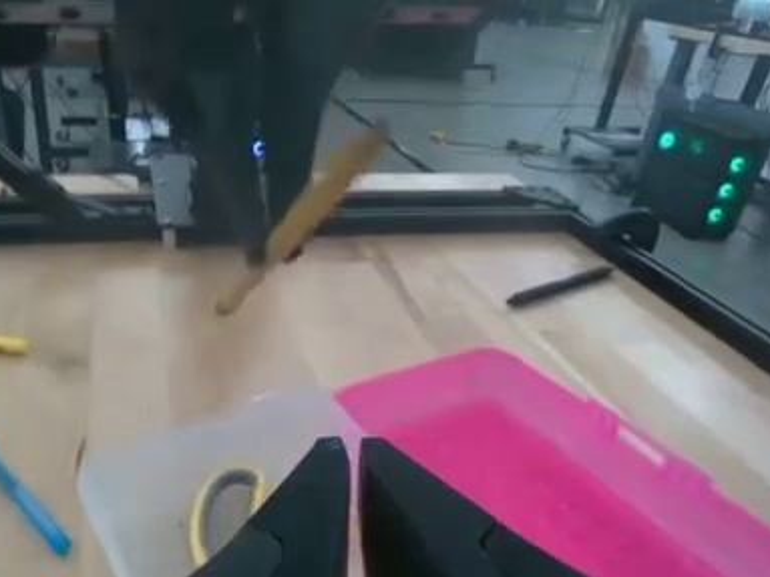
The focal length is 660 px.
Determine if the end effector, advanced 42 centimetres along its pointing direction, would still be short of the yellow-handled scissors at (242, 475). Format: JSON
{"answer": false}
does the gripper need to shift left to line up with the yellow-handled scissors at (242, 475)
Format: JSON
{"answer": true}
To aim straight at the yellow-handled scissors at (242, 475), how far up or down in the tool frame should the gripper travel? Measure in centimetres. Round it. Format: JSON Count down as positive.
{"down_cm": 11}
